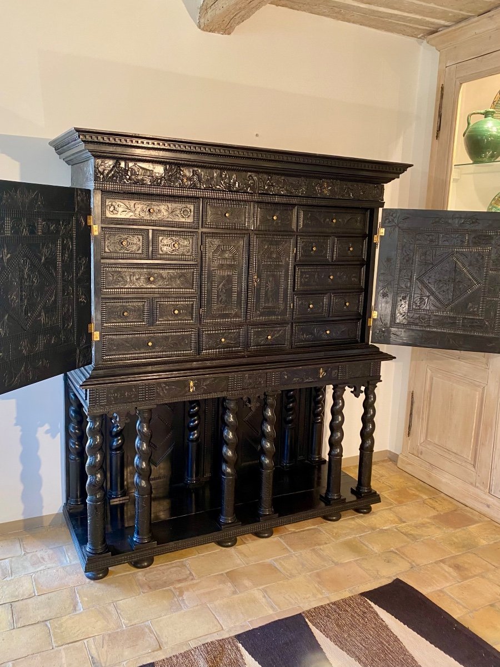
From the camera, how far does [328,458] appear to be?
3371 mm

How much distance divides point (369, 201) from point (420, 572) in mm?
1818

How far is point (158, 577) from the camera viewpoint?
101 inches

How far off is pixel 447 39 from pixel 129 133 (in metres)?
2.18

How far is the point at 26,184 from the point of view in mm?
2135

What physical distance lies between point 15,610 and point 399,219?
2.52m

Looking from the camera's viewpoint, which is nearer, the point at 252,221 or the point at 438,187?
the point at 252,221

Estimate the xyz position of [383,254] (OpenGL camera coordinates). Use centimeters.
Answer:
(71, 42, -307)

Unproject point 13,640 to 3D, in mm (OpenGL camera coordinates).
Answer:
(-884, -1148, -2148)

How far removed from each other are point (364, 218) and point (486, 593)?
1.86 metres

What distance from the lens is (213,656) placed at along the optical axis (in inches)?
83.1

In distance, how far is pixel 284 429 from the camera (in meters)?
3.47

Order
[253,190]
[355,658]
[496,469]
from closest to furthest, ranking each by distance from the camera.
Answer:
[355,658]
[253,190]
[496,469]

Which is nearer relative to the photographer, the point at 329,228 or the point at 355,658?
the point at 355,658

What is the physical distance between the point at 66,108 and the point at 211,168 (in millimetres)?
782

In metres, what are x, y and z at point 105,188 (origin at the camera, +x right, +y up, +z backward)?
(-0.58, 0.58, -2.32)

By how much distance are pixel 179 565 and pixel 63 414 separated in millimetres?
945

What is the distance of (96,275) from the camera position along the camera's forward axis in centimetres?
237

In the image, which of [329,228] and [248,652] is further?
[329,228]

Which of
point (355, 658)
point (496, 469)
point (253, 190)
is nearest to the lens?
point (355, 658)

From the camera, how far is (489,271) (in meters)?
2.92

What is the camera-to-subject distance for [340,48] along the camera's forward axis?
10.8 feet

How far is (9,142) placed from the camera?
8.52ft
